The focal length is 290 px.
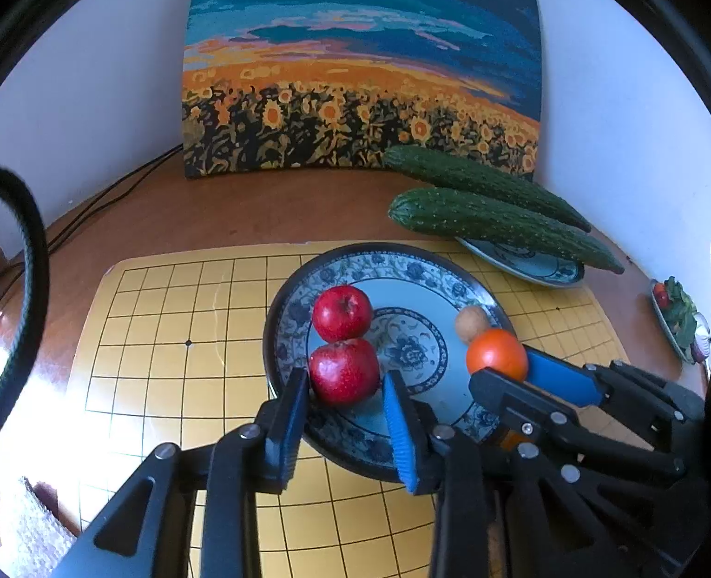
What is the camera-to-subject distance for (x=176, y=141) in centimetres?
28.7

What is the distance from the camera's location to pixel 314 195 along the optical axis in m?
0.26

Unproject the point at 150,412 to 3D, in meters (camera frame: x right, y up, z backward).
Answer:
(-0.107, -0.063, -0.110)

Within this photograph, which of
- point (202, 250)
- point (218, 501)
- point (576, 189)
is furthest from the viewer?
point (576, 189)

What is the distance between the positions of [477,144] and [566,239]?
206 mm

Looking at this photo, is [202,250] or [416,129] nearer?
[202,250]

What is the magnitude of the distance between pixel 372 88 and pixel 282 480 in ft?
1.14

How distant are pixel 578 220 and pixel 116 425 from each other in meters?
0.46

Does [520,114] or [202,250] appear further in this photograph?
[520,114]

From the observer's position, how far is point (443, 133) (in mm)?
310

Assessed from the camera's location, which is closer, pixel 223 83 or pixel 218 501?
pixel 218 501

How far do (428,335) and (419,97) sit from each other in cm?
28.5

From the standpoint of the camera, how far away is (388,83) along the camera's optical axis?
0.27m

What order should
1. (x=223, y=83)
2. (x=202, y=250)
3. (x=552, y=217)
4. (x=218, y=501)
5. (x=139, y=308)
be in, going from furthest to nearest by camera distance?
(x=552, y=217)
(x=223, y=83)
(x=202, y=250)
(x=139, y=308)
(x=218, y=501)

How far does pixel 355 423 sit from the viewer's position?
4.83 inches

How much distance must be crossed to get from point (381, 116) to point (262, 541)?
37.6cm

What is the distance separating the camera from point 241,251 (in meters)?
0.19

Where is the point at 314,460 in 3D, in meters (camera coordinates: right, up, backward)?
(-0.018, -0.078, -0.113)

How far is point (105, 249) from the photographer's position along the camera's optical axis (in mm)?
184

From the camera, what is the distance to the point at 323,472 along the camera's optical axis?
0.11 meters

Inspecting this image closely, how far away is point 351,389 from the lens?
0.357 feet

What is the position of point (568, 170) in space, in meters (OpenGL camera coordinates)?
(0.386, 0.219, -0.374)

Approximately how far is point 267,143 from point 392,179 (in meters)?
0.15
